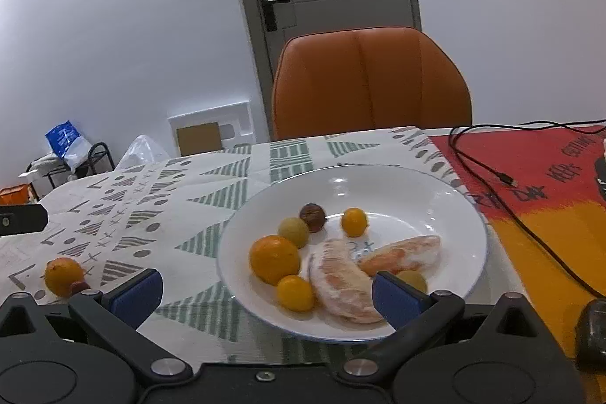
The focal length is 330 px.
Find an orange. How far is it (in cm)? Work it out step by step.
Location: (274, 257)
Edge pixels: (252, 270), (295, 246)
Apparent size = √((295 − 252)² + (270 − 246)²) = 49 px
True size ≈ 3.5 cm
Distance = focal length × true size / apparent size = 330 × 3.5 / 49 = 23.6 cm
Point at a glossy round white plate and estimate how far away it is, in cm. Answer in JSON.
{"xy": [406, 203], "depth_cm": 27.5}
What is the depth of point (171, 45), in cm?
154.7
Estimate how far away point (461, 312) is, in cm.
7.5
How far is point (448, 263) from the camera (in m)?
0.204
